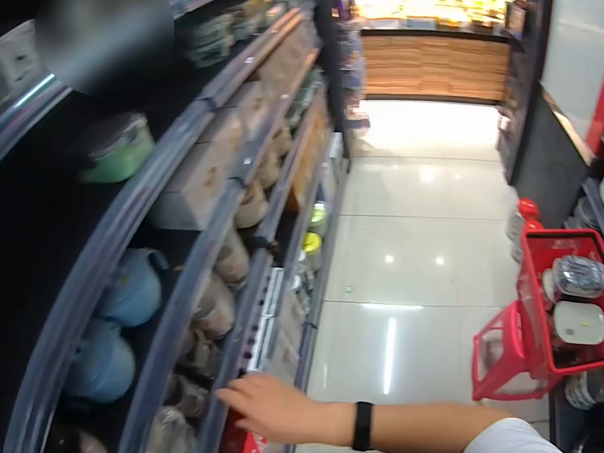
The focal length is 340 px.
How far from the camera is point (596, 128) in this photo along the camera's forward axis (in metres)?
0.95

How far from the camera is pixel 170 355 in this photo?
603 millimetres

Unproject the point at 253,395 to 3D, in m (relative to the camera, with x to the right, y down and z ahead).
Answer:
(-0.068, 0.222, 0.404)

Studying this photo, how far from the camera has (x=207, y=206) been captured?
2.511ft

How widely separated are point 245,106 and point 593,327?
4.233ft

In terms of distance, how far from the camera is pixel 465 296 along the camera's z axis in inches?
70.18

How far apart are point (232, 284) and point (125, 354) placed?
47.1 cm

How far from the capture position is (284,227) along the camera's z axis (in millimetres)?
1430

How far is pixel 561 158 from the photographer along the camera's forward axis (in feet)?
4.27

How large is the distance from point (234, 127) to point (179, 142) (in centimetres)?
33.3

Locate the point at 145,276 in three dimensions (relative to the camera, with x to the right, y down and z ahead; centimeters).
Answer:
(-31.1, 9.6, 61.1)

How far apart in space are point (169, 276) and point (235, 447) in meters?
0.71

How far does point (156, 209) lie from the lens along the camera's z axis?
2.331 feet

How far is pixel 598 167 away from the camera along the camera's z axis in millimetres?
1001

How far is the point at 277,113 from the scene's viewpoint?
116.7 centimetres

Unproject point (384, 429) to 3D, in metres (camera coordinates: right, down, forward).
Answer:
(0.097, 0.254, 0.356)
